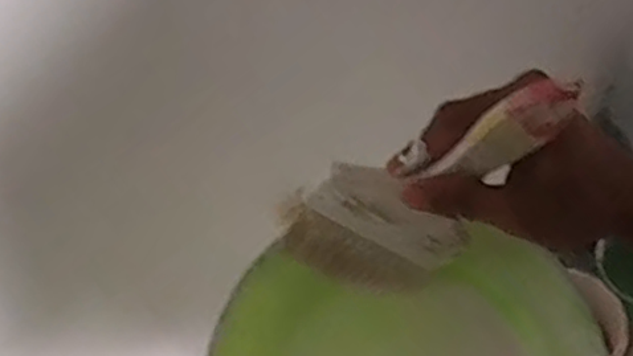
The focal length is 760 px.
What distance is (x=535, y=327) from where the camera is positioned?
42.7 centimetres

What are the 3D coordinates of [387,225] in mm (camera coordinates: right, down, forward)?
(39, 26, 415)

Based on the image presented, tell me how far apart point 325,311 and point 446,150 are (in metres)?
0.129

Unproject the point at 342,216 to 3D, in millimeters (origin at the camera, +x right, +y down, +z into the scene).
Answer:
(15, 21, 420)

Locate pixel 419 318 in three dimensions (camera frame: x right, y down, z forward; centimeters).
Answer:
(6.2, 8.5, 45.2)

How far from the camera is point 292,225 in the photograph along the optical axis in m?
0.429

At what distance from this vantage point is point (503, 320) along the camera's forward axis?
0.436m

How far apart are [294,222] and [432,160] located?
95 mm

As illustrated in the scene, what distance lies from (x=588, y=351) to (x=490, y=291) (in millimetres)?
68

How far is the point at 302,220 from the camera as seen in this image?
42.6 cm

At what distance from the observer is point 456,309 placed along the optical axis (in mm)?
449

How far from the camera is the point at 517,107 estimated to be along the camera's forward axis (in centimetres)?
32.8

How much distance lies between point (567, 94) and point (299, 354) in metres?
0.214

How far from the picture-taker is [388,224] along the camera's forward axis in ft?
1.359

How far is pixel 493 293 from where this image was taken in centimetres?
44.4

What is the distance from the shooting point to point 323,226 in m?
0.428
